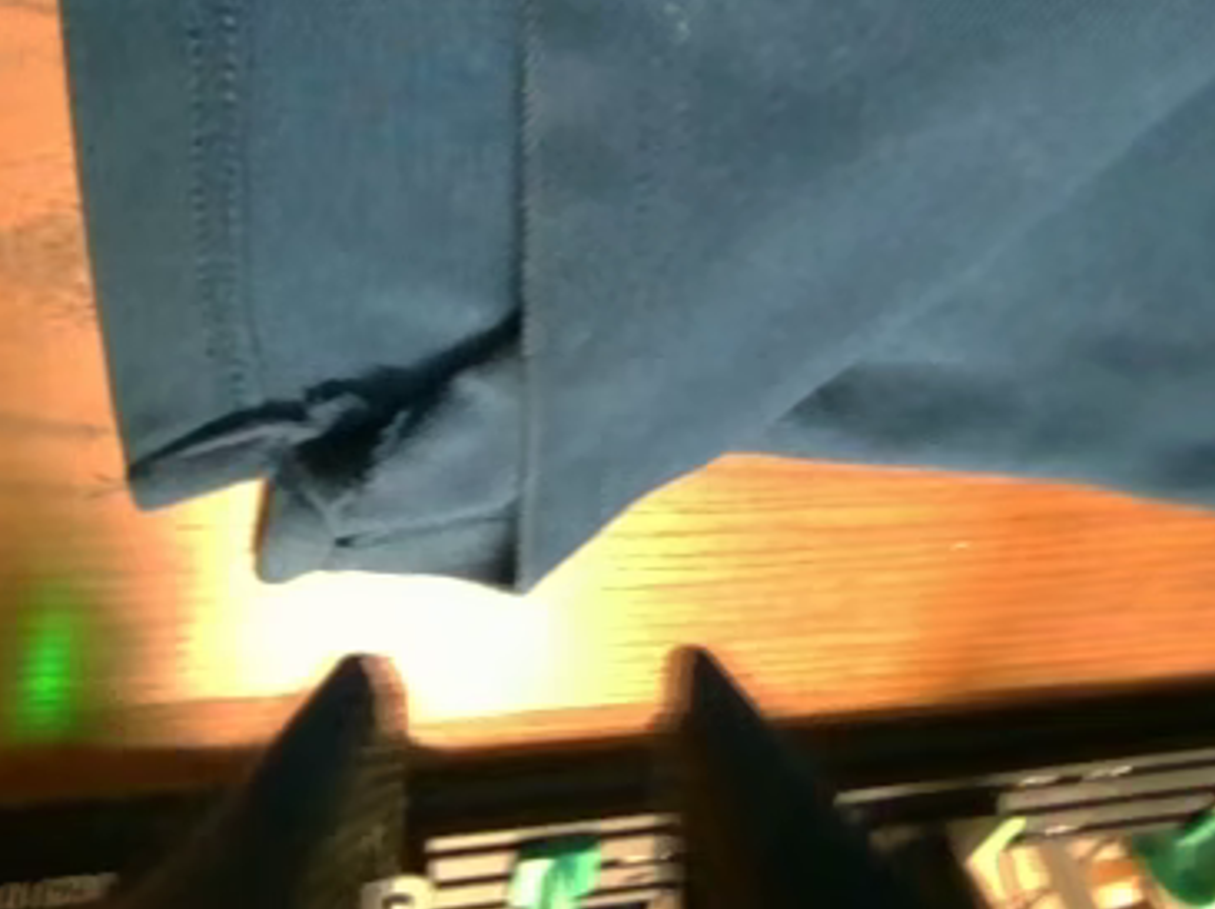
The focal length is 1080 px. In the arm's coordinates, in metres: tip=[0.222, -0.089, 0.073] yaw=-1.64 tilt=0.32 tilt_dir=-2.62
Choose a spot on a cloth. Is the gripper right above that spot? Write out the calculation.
Cloth: at (881, 91)
Spot straight below the gripper: (395, 174)
Gap right in the picture ≈ 0.070 m
Gap up in the picture ≈ 0.011 m
Picture right, in the arm's axes = (cos(yaw), sin(yaw)) = (cos(-1.64), sin(-1.64)) = (-0.069, -0.998)
Picture up, in the arm's axes = (-sin(yaw), cos(yaw)) = (0.998, -0.069)
Move = gap right · picture right + gap up · picture up = 0.070 · (-0.069, -0.998) + 0.011 · (0.998, -0.069) = (0.006, -0.071) m
Goal = tip + move = (0.222, -0.089) + (0.006, -0.071) = (0.228, -0.160) m
Length of the move = √(0.006² + (-0.071)²) = 0.071 m
Lined up (within 0.02 m)? 0.071 ≥ 0.02, so no
